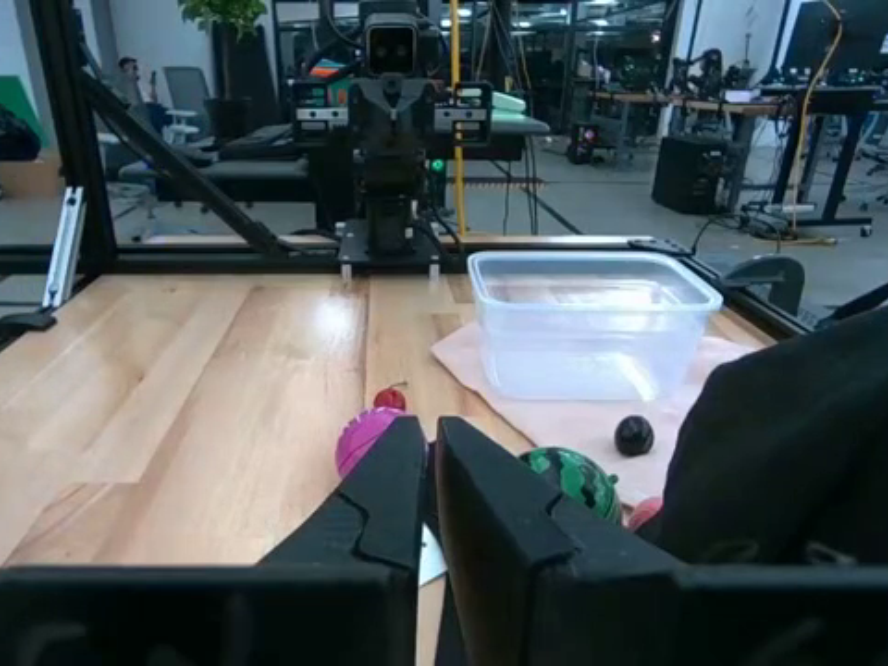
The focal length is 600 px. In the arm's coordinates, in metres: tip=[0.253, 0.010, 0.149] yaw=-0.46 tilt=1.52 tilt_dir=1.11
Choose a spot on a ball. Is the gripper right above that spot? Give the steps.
Ball: pixel (565, 468)
Going straight down, the gripper lands: below the image
Gap right in the image ≈ 0.082 m
Gap up in the image ≈ 0.154 m
Image right, in the arm's axes = (cos(yaw), sin(yaw)) = (cos(-0.46), sin(-0.46)) = (0.896, -0.444)
Image up, in the arm's axes = (-sin(yaw), cos(yaw)) = (0.444, 0.896)
Move = gap right × image right + gap up × image up = 0.082 × (0.896, -0.444) + 0.154 × (0.444, 0.896) = (0.142, 0.102) m
Goal = tip + move = (0.253, 0.010) + (0.142, 0.102) = (0.395, 0.112) m
Length of the move = √(0.142² + 0.102²) = 0.175 m
Lined up (within 0.02 m)? 0.175 ≥ 0.02, so no
